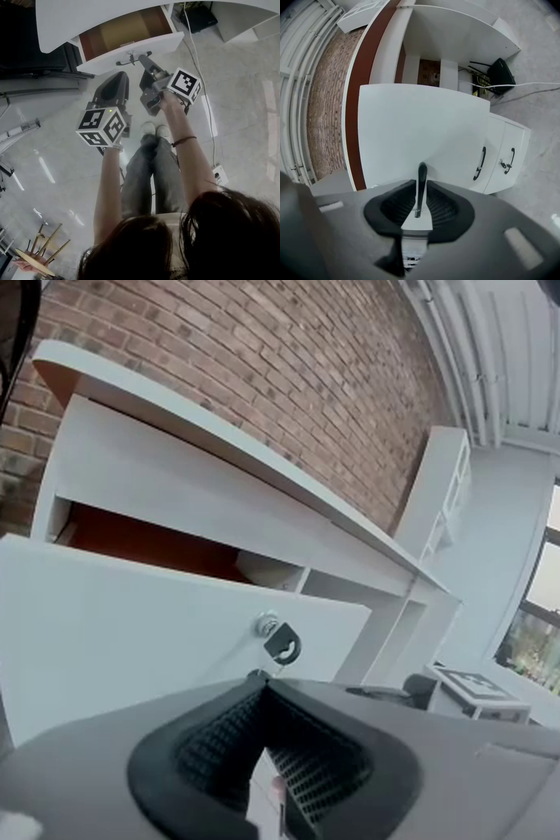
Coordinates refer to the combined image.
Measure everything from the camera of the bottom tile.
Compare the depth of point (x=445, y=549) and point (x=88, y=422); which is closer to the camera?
point (x=88, y=422)
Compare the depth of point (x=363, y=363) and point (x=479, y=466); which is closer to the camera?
point (x=363, y=363)
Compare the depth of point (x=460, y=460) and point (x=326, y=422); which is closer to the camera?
point (x=326, y=422)
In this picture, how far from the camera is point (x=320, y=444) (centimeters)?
104.1
